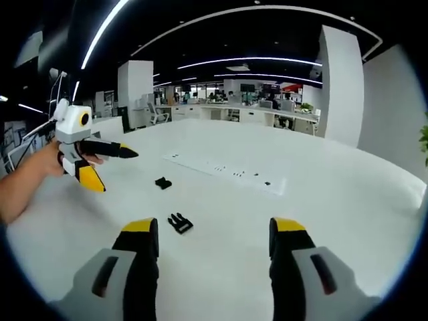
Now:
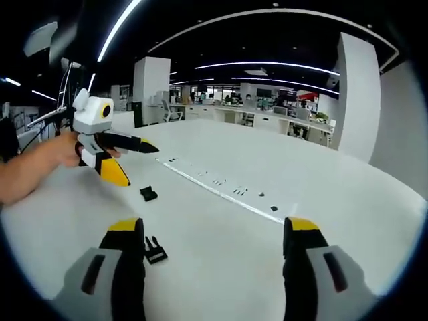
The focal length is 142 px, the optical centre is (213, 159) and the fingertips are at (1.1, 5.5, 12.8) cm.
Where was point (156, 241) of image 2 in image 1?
[181, 215]
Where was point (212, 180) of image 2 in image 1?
[213, 167]
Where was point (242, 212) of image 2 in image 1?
[242, 192]
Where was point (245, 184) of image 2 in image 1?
[241, 169]
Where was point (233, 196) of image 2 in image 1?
[232, 178]
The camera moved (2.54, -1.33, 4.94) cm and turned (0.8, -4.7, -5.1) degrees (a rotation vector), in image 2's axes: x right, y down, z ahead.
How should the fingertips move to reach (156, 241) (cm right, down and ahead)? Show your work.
Match in image 1: (181, 215)
Lens distortion: too large to triangulate
Depth ≈ 12.2 cm
Right of the camera ≈ -5.9 cm
Down from the camera ≈ 8.6 cm
From the fingertips = (right, down, depth) - fingertips = (-5.9, 8.6, 12.2) - (1.1, 5.5, 12.8) = (-7.0, 3.1, -0.6) cm
Is that point where the fingertips would close? no
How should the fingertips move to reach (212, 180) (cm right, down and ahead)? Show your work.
Match in image 1: (213, 167)
Lens distortion: small
Without the rotation = (213, 167) rotated by (-0.8, 4.7, 5.1) degrees = (224, 170)
Parallax in x = 224 - 212 = 12 px
Pixels from centre = 224 - 213 = 11 px
Depth = (focal length * move right - pixels from centre * move ahead) / parallax = (142 * 2.54 - 11 * 4.94) / 12 = (360.68 - 54.34) / 12 = 306.34 / 12 = 25.5 cm
Right of the camera = (x - centre x) * depth / focal length = (212 - 213) * 25.5 / 142 = -0.2 cm
Down from the camera = (y - centre y) * depth / focal length = (180 - 159) * 25.5 / 142 = 3.8 cm
From the fingertips = (right, down, depth) - fingertips = (-0.2, 3.8, 25.5) - (1.1, 5.5, 12.8) = (-1.3, -1.7, 12.7) cm
Is that point where the fingertips would close? no
